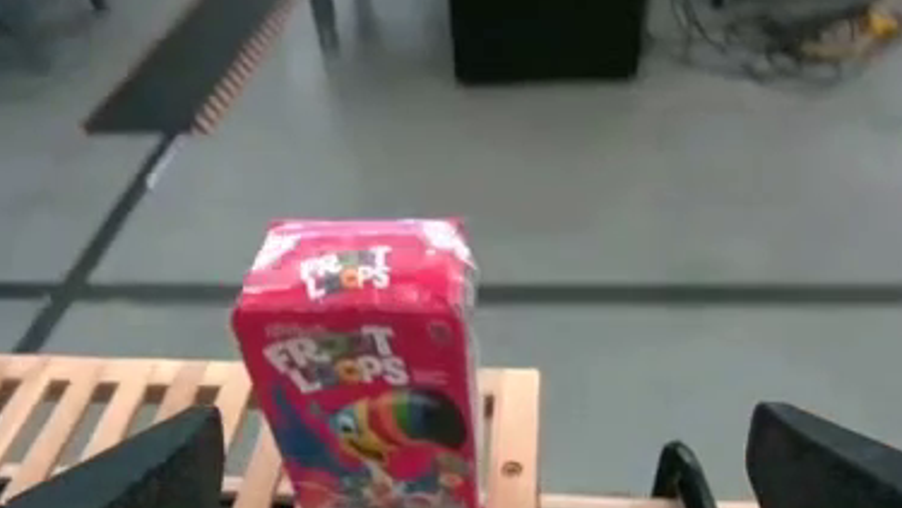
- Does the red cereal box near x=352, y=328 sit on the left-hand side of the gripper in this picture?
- yes
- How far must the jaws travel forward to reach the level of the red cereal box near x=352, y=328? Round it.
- 5 inches
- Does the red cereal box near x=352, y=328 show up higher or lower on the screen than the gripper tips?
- higher
